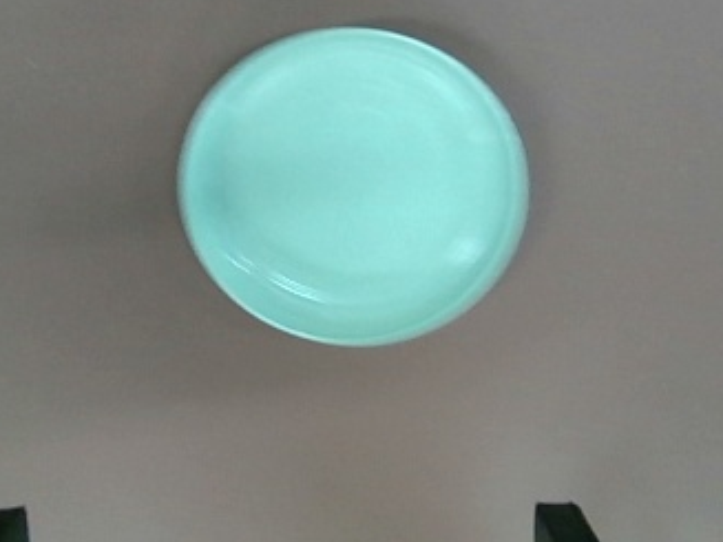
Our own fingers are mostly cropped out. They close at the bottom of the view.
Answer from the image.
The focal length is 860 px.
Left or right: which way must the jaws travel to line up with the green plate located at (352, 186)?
Right.
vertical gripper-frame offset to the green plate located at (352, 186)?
Up 3.2 centimeters.
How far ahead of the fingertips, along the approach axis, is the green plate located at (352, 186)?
36.0 centimeters.
